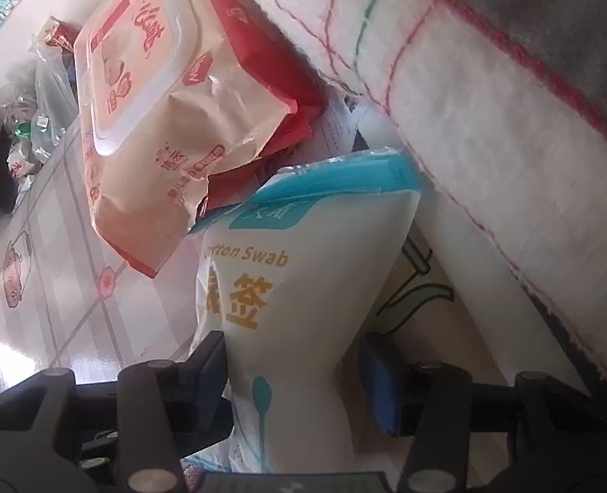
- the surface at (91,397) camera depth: 8.2 centimetres
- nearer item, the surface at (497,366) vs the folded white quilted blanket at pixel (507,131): The folded white quilted blanket at pixel (507,131)
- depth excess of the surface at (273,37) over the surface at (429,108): 6.2 centimetres
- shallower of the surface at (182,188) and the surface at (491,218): The surface at (491,218)
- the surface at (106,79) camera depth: 19.8 centimetres
